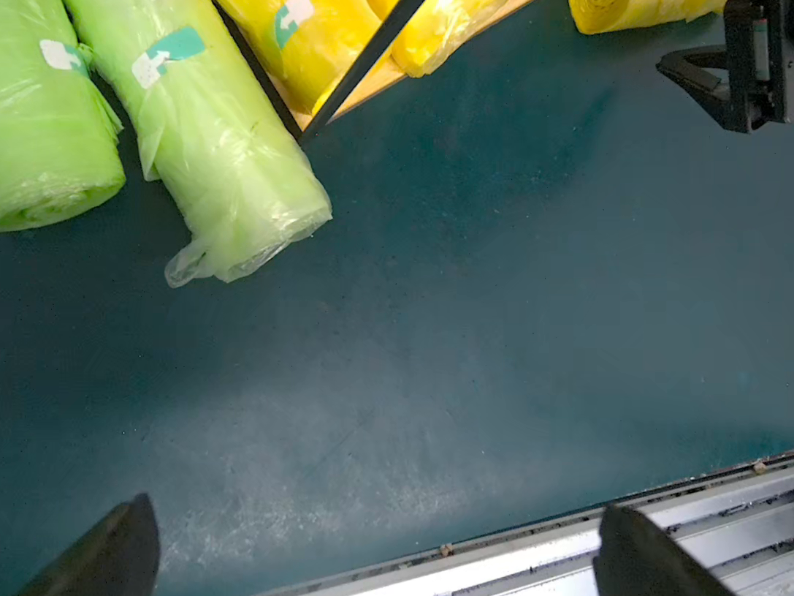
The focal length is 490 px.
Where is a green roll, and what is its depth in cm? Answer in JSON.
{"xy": [28, 123], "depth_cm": 16.1}
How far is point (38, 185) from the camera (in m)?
0.16
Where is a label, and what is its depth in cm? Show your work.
Position in the image: (179, 44)
Endpoints: (134, 77), (198, 34)
Span in the image = sqrt((198 - 134)**2 + (77 - 34)**2) = 77 px
Real span ~ 2.8 cm
Depth = focal length * real span / span in the image = 490 * 2.8 / 77 = 17.8 cm
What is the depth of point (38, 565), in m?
0.19
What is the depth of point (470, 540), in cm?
25.9
